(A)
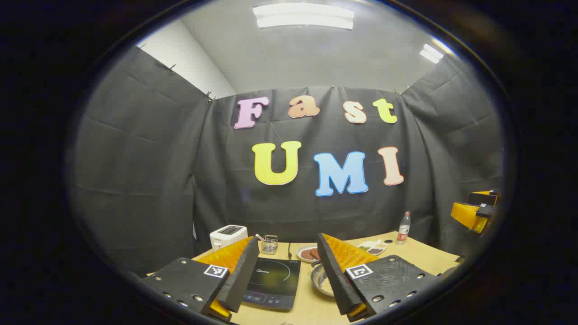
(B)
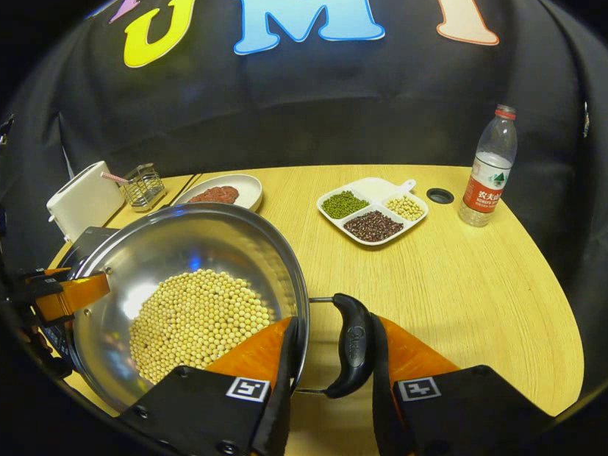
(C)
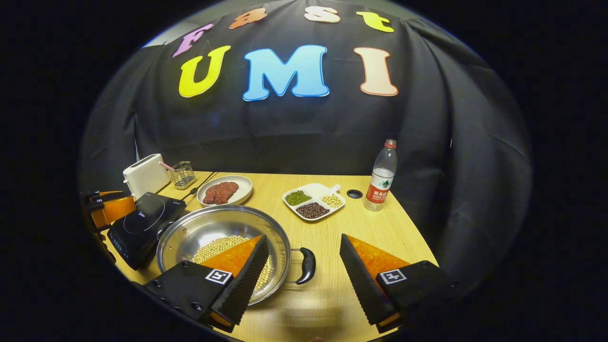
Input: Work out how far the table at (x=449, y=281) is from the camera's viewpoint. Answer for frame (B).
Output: 0.266 metres
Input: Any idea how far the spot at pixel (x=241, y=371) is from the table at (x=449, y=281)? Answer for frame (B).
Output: 0.286 metres
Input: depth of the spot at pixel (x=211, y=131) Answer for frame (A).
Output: 1.143 metres
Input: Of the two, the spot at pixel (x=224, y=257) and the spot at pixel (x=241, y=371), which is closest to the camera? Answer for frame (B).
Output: the spot at pixel (x=241, y=371)
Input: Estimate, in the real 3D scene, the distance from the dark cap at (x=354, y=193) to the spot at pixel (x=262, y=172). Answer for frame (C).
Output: 0.435 metres
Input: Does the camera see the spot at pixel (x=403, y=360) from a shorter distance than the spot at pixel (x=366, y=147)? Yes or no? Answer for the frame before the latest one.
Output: yes
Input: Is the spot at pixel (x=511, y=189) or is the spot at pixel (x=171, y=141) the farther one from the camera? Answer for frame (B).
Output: the spot at pixel (x=171, y=141)
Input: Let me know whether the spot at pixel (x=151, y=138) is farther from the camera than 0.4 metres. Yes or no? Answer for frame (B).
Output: yes
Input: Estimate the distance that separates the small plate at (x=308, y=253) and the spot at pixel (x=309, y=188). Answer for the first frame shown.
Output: 0.496 metres
